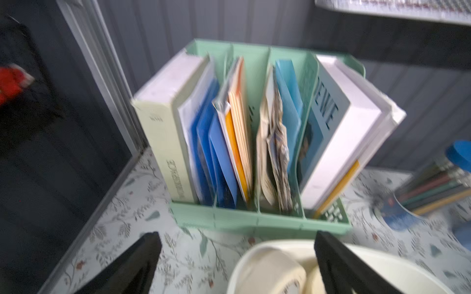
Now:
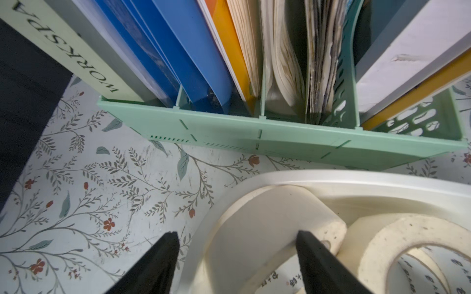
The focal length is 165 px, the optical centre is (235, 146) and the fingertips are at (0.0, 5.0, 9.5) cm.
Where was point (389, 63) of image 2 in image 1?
[311, 188]
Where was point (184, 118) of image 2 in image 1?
[216, 212]
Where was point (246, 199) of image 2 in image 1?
[256, 262]
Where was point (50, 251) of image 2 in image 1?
out of view
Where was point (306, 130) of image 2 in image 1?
[281, 219]
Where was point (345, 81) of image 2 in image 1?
[296, 193]
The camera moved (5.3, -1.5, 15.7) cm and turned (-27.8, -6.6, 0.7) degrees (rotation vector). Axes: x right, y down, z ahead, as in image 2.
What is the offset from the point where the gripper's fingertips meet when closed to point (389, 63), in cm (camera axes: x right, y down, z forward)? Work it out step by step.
Same point in image 1: (311, 188)
Lens distortion: small
Without the rotation = (311, 188) rotated by (27.8, 6.6, -0.7) degrees = (335, 105)
Disparity in x = 335 - 389 = -54 px
Pixels from centre = 335 - 235 = 100 px
Depth = (focal length × move right - pixels from centre × move ahead) / disparity = (165 × 5.3 - 100 × 15.7) / (-54) = (874.5 - 1570) / (-54) = -695.5 / (-54) = 12.9 cm
Right of the camera ≈ 12.1 cm
Down from the camera ≈ -6.1 cm
Offset = (right, down, depth) - fingertips = (12.1, -6.1, 12.9) - (0.0, 5.0, 9.5) = (12.1, -11.1, 3.4) cm
Would closing now pinch that exact spot? no
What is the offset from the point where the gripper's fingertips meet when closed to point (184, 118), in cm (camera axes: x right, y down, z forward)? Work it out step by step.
Same point in image 1: (216, 212)
Lens distortion: small
Without the rotation = (216, 212) rotated by (27.8, 6.6, -0.7) degrees = (236, 129)
Disparity in x = 236 - 184 = 52 px
Pixels from centre = 236 - 235 = 1 px
Depth = (focal length × move right - pixels from centre × move ahead) / disparity = (165 × 5.3 - 1 × 15.7) / 52 = (874.5 - 15.7) / 52 = 858.8 / 52 = 16.5 cm
Right of the camera = (x - centre x) × depth / focal length = (184 - 235) × 16.5 / 165 = -5.1 cm
Down from the camera = (y - centre y) × depth / focal length = (118 - 146) × 16.5 / 165 = -2.8 cm
Offset = (right, down, depth) - fingertips = (-5.1, -2.8, 16.5) - (0.0, 5.0, 9.5) = (-5.1, -7.8, 7.0) cm
Would closing now pinch that exact spot? no
